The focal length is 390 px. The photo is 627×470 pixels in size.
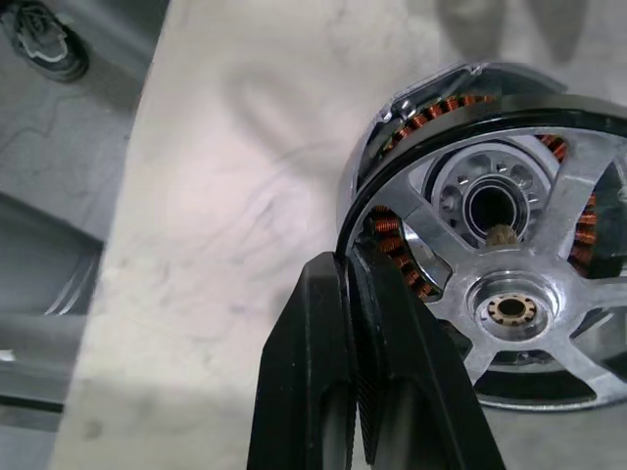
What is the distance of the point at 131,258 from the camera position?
0.482 ft

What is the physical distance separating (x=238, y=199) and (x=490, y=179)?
0.089m

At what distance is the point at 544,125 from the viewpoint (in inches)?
2.89

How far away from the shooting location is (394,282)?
0.074m

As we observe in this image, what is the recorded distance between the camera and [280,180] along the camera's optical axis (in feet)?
0.493

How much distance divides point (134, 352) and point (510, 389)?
0.128 m

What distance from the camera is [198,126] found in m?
0.150

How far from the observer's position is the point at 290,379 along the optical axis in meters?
0.060

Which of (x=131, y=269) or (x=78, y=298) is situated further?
(x=78, y=298)

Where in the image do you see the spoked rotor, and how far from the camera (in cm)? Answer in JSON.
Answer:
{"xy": [520, 284], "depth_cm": 8.8}

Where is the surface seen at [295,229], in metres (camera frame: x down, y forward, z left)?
(-0.002, 0.151, 0.005)

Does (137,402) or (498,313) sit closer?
(498,313)

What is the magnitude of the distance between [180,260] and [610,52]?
19.0 cm

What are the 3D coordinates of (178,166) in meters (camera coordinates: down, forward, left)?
(-0.027, 0.149, 0.051)

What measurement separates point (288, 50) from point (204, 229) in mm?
79

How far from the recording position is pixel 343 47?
0.154 meters

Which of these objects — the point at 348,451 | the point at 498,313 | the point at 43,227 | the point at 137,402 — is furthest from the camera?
the point at 43,227

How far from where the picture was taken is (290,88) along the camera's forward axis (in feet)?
0.498
